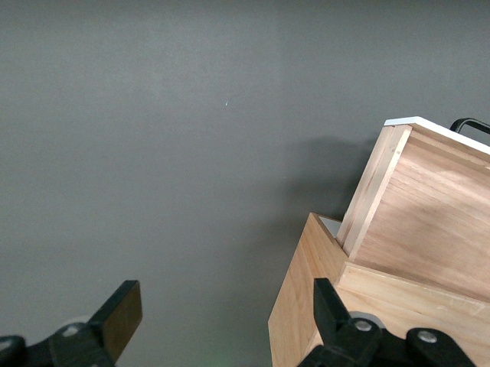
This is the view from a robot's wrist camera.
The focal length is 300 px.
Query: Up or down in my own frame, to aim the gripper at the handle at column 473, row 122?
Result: up
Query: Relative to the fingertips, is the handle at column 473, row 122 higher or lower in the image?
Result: higher
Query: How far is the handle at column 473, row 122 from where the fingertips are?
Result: 16.3 inches
